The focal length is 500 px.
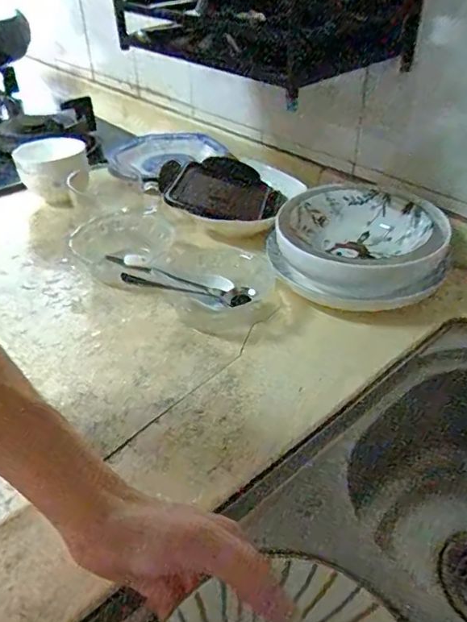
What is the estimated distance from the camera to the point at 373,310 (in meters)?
0.568

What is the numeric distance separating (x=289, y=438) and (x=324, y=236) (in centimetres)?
29.8

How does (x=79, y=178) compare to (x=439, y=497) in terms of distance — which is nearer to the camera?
(x=439, y=497)

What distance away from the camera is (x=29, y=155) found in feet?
2.560

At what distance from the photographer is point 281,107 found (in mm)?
789

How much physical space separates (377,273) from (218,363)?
0.200 m

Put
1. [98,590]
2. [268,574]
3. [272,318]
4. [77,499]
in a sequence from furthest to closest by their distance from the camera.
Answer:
[272,318] → [98,590] → [77,499] → [268,574]

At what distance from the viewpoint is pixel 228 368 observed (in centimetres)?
51.6

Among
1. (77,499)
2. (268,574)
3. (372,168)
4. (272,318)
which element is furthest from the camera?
(372,168)

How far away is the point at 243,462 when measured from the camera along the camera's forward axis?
42.9cm

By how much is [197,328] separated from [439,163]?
475 mm

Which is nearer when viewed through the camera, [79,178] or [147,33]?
[147,33]

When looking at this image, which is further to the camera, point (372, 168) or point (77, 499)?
point (372, 168)

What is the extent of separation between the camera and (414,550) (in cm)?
56.7

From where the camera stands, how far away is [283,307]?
58.4cm

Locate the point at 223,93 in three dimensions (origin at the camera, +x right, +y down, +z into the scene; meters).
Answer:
(-0.017, -0.383, 0.885)

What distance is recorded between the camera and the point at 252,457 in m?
0.434

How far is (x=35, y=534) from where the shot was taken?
1.240 feet

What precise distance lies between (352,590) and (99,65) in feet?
4.042

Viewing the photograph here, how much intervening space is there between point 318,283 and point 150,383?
228 millimetres

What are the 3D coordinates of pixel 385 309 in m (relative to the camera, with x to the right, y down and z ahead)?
(0.173, -0.001, 0.563)

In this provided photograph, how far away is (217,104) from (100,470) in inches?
30.76

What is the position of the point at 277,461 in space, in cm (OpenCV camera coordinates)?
(3.9, 13.4, 43.8)
